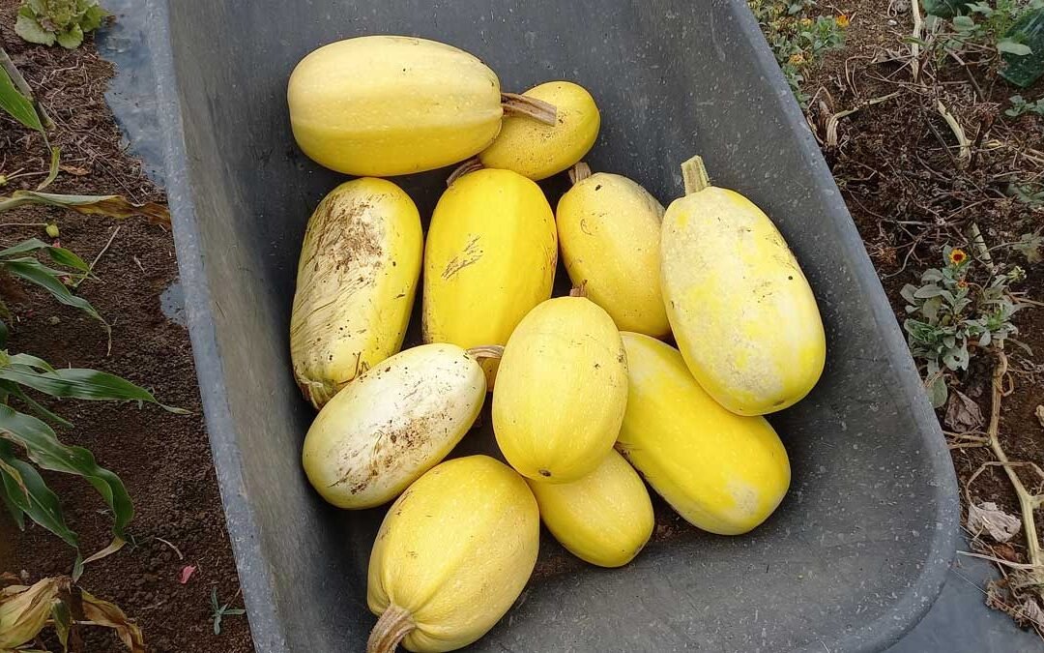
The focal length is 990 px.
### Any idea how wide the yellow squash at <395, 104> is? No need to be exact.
About 0.15 m.

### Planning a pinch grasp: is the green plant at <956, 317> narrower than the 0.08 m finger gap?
Nope.

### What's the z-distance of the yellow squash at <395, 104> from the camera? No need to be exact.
About 1.07 m.

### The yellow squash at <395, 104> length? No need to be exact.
About 0.29 m.

